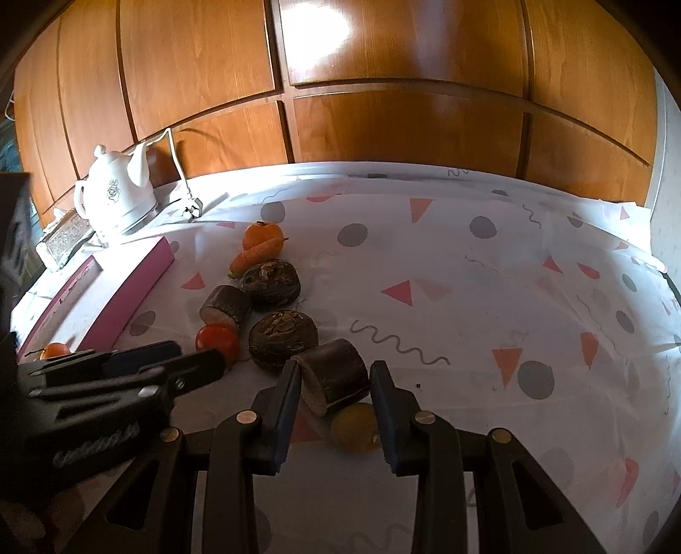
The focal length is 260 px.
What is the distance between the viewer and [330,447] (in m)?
0.12

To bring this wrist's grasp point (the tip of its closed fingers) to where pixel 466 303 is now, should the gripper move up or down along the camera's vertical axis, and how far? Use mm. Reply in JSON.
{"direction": "up", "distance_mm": 32}

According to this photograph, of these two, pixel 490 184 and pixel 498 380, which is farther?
pixel 490 184

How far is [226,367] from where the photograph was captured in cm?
15.0

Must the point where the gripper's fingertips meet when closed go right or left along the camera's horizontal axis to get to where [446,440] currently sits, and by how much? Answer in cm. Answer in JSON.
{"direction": "right", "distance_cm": 3.2}

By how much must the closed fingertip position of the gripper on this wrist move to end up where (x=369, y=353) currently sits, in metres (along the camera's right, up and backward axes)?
(0.020, 0.002, -0.027)

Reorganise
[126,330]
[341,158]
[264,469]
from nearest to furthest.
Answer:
1. [264,469]
2. [126,330]
3. [341,158]

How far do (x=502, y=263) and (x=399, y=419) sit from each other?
199 mm

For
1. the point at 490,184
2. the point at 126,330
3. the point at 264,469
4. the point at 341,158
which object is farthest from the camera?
the point at 341,158

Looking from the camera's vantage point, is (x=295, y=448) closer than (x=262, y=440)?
No

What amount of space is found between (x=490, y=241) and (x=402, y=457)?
0.23m

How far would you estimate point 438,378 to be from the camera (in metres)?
0.14

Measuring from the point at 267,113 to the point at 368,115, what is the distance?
0.535ft

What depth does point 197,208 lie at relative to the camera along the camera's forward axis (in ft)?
1.09

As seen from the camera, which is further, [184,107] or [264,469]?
[184,107]

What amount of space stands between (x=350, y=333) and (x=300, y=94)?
372 mm

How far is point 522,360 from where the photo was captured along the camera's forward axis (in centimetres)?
13.5

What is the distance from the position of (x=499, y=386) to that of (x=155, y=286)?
0.986ft

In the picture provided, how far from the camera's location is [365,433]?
10.4cm

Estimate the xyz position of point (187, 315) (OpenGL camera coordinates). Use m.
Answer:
(-0.119, -0.014, -0.187)

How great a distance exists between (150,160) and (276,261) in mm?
503

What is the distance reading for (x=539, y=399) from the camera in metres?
0.11

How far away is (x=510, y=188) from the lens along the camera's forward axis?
30.5cm

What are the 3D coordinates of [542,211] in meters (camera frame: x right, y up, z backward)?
(0.234, 0.096, -0.214)

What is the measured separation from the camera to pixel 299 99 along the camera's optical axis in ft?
1.04

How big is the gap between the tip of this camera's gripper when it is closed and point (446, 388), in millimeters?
64

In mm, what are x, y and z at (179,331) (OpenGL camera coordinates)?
(-118, -26, -175)
